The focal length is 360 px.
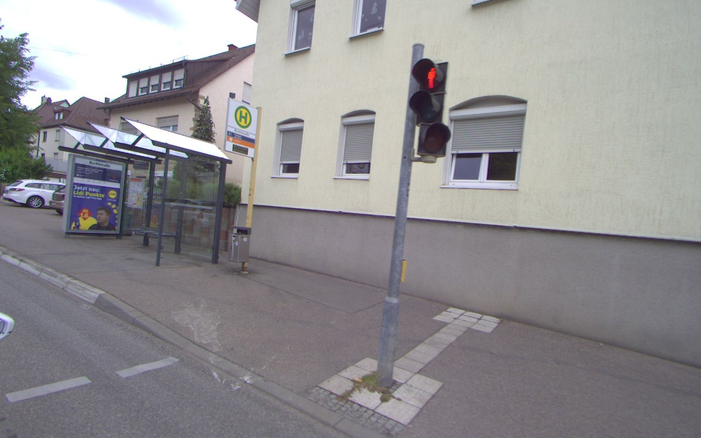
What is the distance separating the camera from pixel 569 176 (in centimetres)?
560

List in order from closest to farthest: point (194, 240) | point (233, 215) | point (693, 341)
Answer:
point (693, 341) → point (233, 215) → point (194, 240)

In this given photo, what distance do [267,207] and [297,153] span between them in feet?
5.21

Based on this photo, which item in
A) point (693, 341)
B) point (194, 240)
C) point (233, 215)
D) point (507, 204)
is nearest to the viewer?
point (693, 341)

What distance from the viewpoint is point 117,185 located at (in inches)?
412

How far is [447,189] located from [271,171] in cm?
490

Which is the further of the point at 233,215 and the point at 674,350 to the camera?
the point at 233,215

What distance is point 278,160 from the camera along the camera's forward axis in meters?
9.62

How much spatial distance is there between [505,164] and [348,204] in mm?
5862

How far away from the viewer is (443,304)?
662cm

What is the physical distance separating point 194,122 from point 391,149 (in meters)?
14.3

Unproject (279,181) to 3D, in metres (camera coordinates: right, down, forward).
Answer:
(-1.88, -1.17, 9.37)

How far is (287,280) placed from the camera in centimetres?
729

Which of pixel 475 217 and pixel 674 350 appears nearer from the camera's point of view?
pixel 674 350

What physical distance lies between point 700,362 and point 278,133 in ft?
29.8

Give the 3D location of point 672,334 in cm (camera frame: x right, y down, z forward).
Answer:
(426, 135, 479)

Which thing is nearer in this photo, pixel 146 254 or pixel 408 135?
pixel 408 135

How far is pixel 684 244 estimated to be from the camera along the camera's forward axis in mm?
4768

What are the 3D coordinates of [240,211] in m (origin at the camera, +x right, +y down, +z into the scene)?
(-3.14, -0.48, 10.14)

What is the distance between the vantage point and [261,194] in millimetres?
9732

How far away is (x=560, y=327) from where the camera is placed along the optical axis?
5.54 m

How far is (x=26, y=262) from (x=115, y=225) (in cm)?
431

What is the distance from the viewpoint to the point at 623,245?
201 inches
